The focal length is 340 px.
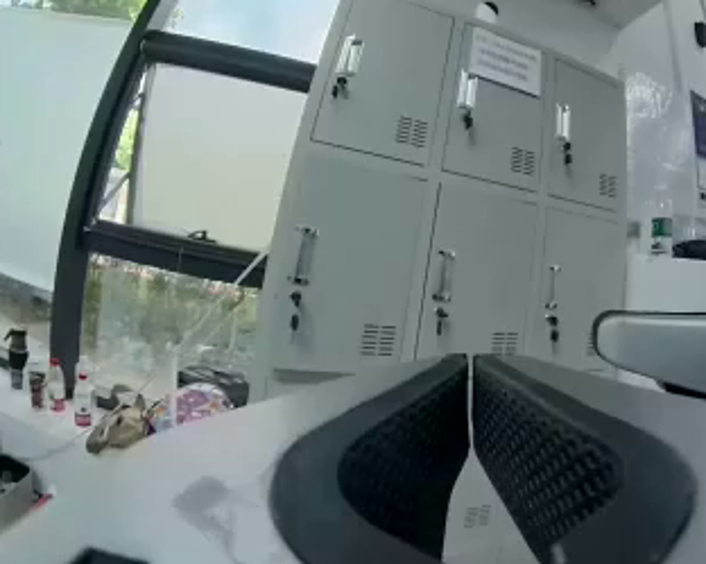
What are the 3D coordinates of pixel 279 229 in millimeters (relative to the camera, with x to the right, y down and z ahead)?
(-146, -98, 690)

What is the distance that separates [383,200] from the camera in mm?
702

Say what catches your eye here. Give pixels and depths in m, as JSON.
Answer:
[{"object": "lockers", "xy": [444, 211], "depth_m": 0.715}]

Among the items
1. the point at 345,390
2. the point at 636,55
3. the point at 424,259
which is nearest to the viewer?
the point at 345,390

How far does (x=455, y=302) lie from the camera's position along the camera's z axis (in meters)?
0.73

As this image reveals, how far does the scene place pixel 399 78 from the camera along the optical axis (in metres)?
0.68

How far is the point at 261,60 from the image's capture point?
4.321 feet

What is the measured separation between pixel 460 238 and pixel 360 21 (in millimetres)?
567

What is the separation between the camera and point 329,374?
2.348ft

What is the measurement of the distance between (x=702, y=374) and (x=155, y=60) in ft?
6.20

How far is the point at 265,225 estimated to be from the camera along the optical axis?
4.955 ft

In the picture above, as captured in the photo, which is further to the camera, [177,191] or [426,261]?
[177,191]

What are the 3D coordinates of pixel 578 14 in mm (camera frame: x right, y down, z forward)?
(1120, -1381, 1152)

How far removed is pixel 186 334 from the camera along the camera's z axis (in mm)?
1518

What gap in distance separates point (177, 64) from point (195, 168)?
0.48 meters

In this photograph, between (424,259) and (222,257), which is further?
(222,257)

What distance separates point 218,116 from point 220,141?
11.4cm

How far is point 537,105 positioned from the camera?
71.0 centimetres
